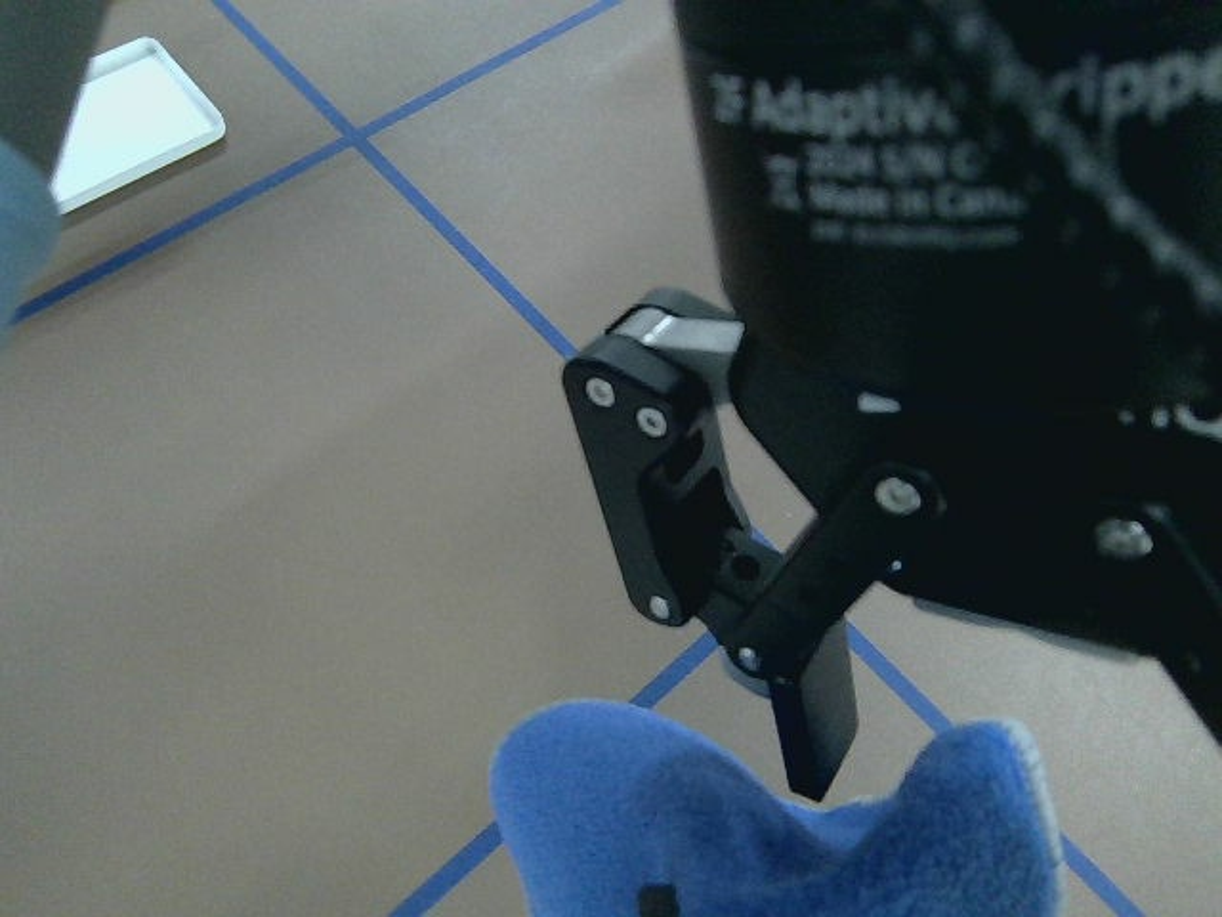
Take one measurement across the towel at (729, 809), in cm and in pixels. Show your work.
Physical size ≈ 11.8 cm
Opposite edges: (495, 809), (1051, 809)
Size in pixels = 1051 − 495 = 556 px
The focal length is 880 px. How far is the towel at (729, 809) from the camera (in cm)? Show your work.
Depth = focal length × physical size / size in pixels = 880 × 11.8 / 556 = 18.7 cm
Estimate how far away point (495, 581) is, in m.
0.464
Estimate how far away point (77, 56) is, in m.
0.155
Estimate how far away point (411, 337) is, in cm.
52.8
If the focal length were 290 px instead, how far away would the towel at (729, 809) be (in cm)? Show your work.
Depth = focal length × physical size / size in pixels = 290 × 11.8 / 556 = 6.2 cm
